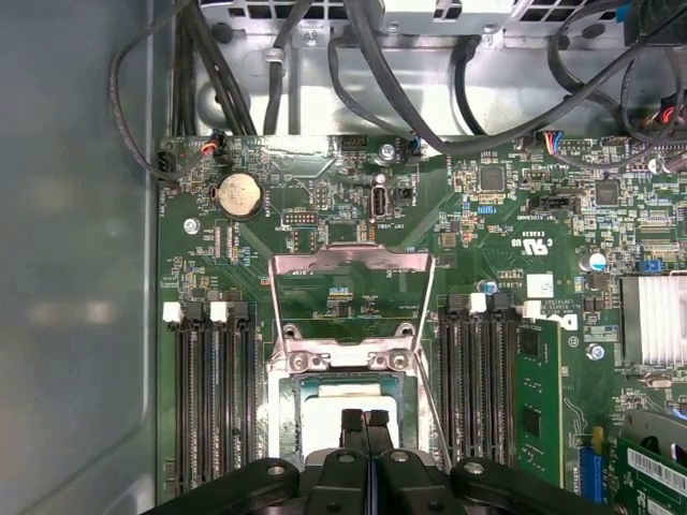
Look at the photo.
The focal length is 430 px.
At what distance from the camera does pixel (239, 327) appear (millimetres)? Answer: 197 mm
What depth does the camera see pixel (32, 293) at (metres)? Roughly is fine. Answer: 0.12 m
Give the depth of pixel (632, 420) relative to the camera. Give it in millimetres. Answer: 178 mm
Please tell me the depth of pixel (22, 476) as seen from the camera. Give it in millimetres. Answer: 116 mm
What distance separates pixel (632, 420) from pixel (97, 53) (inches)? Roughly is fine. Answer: 10 in
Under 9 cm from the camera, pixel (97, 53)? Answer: nope
